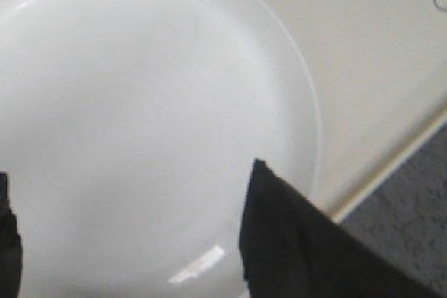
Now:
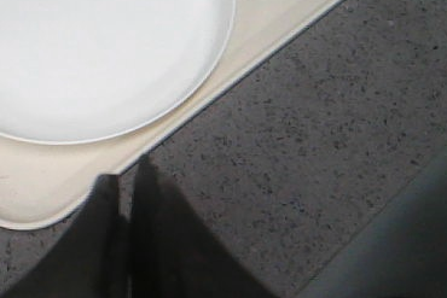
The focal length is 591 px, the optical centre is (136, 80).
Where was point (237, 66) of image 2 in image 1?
hidden
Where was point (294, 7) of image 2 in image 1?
[380, 128]
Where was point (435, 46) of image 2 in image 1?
out of view
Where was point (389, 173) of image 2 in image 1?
out of view
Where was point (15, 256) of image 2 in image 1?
out of view
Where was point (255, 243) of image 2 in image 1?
out of view
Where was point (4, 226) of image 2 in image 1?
out of view
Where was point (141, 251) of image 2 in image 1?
on the gripper
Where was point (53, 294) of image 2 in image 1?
on the gripper
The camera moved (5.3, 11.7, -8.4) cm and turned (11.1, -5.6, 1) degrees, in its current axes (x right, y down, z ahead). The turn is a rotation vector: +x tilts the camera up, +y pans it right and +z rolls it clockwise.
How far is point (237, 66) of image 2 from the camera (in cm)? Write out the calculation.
Match in image 1: hidden, so can't triangulate
Depth ≈ 32.9 cm
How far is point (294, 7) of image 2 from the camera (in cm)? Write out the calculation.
Match in image 1: (380, 128)
Lens distortion: small
Corrected for the turn = (380, 128) rotated by (-11.1, 5.6, -1) degrees = (463, 247)
Disparity in y = 247 - 7 = 240 px
Pixels from centre = 247 - 80 = 167 px
Depth = (focal length · move down - pixels from centre · move ahead) / disparity = (591 · 11.7 - 167 · (-8.4)) / 240 = (6914.7 - (-1402.8)) / 240 = 8317.5 / 240 = 34.7 cm
